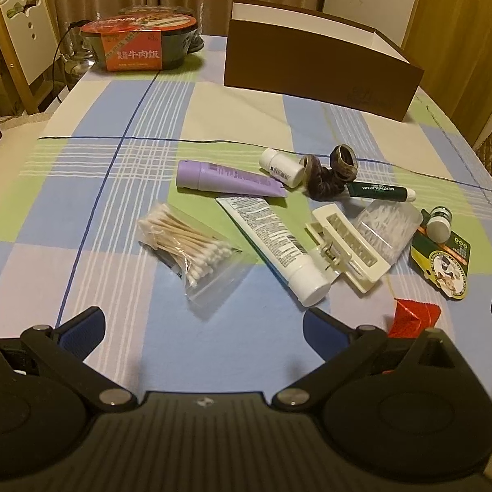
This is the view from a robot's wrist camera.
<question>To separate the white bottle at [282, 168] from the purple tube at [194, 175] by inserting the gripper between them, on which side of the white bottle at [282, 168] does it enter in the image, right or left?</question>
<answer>Left</answer>
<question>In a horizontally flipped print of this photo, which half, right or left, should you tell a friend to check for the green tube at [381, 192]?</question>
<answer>Left</answer>
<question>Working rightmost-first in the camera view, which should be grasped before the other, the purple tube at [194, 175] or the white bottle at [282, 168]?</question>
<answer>The white bottle</answer>
